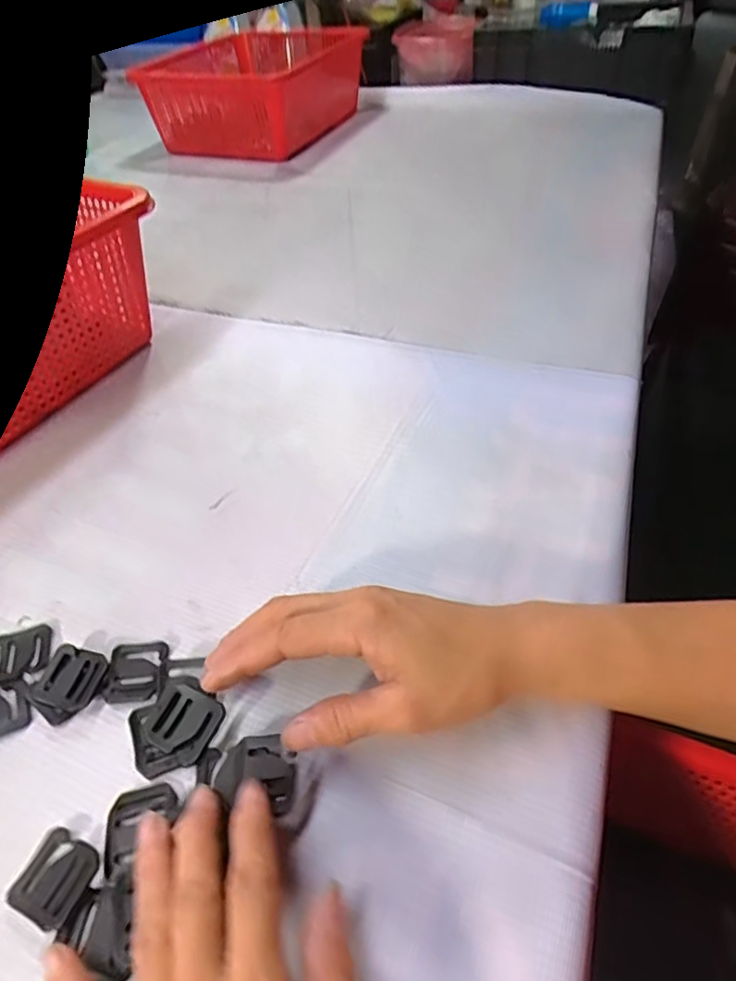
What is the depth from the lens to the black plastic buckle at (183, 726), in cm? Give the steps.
Opposite edges: (138, 772), (215, 696)
Physical span parallel to the image plane ≈ 5.2 cm
Span in pixels = √((215 − 138)² + (772 − 696)²) = 108 px
Focal length ≈ 590 px
Distance = focal length × physical span / span in pixels = 590 × 5.2 / 108 = 28.4 cm
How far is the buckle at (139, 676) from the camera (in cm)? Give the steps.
Opposite edges: (105, 701), (168, 645)
Physical span parallel to the image plane ≈ 4.5 cm
Span in pixels = √((168 − 105)² + (701 − 645)²) = 84 px
Distance = focal length × physical span / span in pixels = 590 × 4.5 / 84 = 31.6 cm
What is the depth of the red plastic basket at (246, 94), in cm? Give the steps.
Opposite edges: (126, 76), (362, 64)
Physical span parallel to the image plane ≈ 39.2 cm
Span in pixels = √((362 − 126)² + (76 − 64)²) = 236 px
Distance = focal length × physical span / span in pixels = 590 × 39.2 / 236 = 98.0 cm
